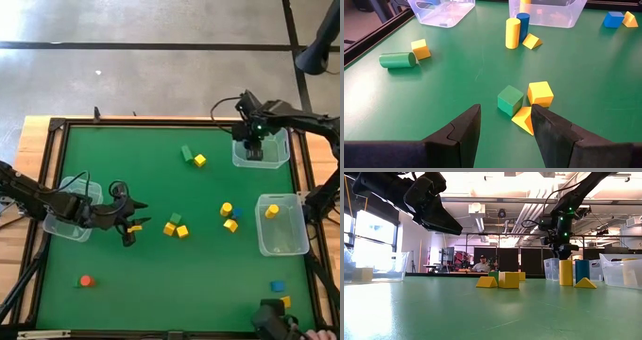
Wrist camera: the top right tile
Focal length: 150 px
(1) gripper axis vs the yellow wedge at (523, 119): inside 5 cm?
Solution: no
(2) Estimate the left/right move needed to align the gripper with the yellow cube at (540, 93). (Unit: cm)
Solution: right by 6.0 cm
(3) What side-to-side motion aligns the claw with the green cube at (510, 99)? (Unit: cm)
Solution: right by 1.4 cm
(4) Range to the green cube at (510, 99)? (Unit: cm)
Solution: 22.2 cm
